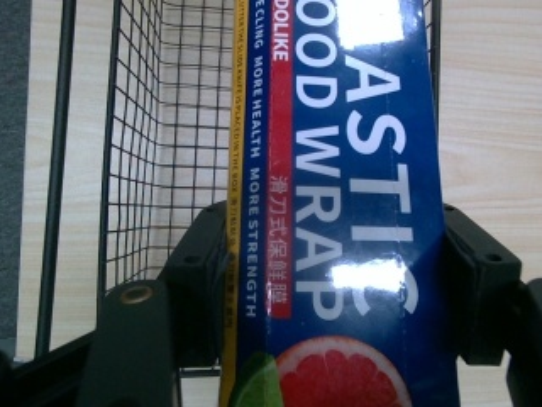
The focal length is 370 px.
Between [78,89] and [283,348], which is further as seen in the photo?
[78,89]

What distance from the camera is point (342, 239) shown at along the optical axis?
72mm

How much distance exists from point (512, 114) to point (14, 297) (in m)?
1.000

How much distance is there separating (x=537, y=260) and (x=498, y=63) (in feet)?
0.474

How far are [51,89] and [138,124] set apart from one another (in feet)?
0.185

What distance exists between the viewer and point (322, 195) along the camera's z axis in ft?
0.242

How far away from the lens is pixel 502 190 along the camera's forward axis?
0.252 meters

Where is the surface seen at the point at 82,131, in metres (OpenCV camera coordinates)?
(-0.117, -0.045, 0.234)

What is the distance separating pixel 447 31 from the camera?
252 mm

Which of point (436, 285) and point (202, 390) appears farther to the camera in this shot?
point (202, 390)

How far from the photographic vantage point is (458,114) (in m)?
0.251

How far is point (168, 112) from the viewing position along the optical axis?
9.31 inches

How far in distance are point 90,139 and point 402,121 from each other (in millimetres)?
210

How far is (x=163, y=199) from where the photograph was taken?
0.770 ft

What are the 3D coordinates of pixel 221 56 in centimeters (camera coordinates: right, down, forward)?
(-3.2, -9.5, 24.0)

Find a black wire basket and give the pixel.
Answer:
[143, 153]

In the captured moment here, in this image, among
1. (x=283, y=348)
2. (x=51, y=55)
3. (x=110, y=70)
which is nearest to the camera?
(x=283, y=348)

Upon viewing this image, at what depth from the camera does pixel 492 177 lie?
25.2 centimetres
